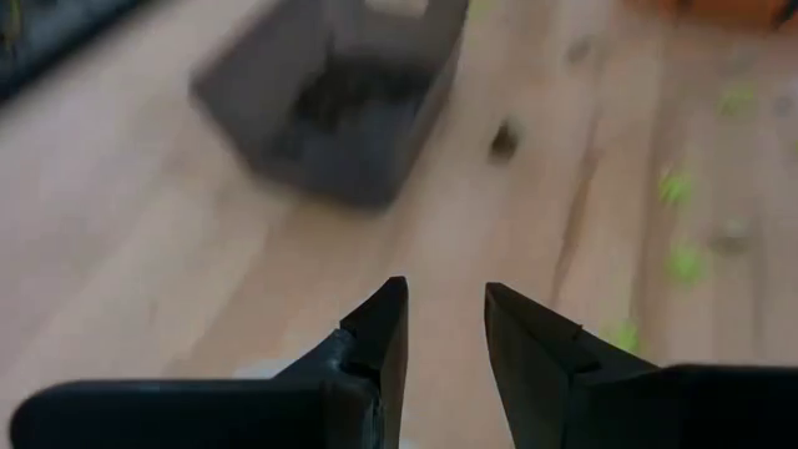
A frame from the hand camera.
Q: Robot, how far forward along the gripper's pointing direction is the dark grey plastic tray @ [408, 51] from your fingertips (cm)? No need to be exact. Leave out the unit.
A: 31
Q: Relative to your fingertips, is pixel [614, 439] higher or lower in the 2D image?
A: lower
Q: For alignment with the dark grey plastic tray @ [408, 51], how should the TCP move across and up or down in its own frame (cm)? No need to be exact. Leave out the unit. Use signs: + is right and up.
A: (-1, 8)
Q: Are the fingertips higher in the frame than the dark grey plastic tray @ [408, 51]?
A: no
